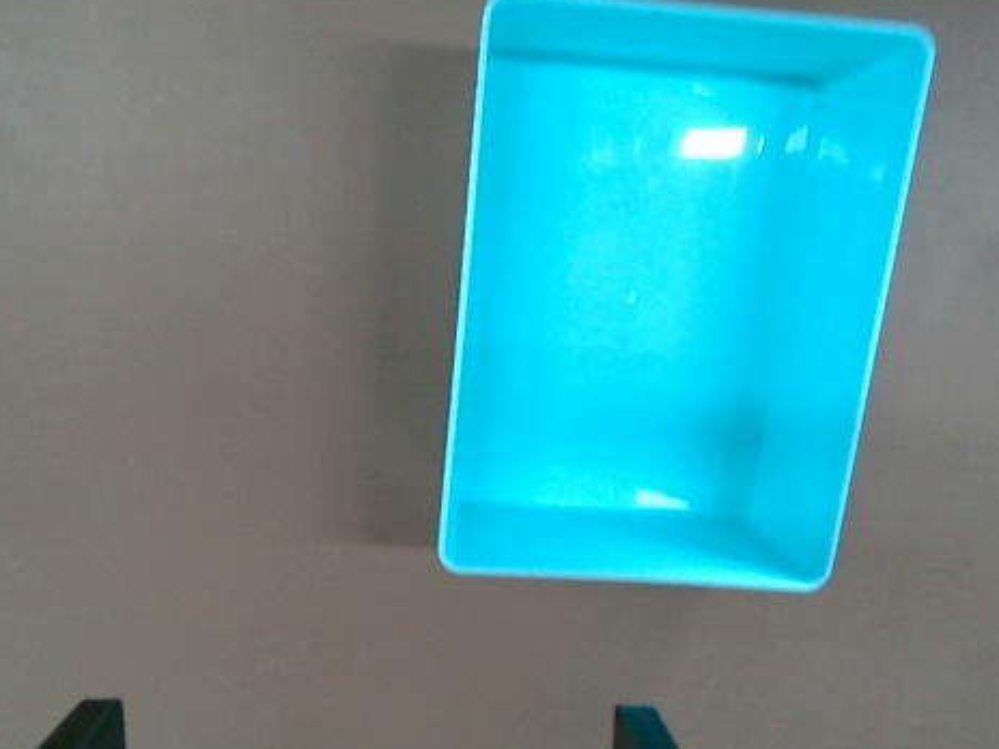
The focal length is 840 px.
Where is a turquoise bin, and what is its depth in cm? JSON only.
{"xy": [692, 168], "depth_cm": 54.4}
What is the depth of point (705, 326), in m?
0.57
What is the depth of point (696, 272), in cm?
56.0
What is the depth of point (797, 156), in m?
0.54
